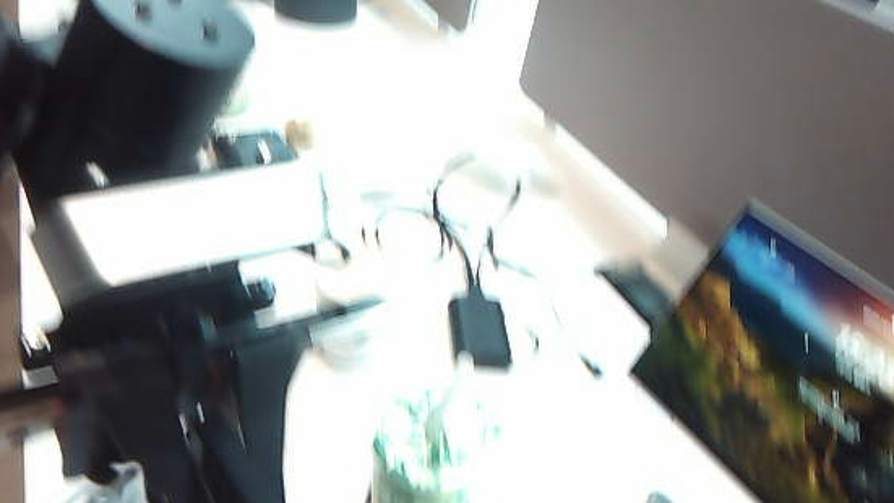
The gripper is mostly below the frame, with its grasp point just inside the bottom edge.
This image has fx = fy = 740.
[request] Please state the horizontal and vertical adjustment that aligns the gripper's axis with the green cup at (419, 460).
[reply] 2.3 centimeters to the left, 30.4 centimeters down
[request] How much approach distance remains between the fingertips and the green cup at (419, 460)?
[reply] around 25.5 centimeters
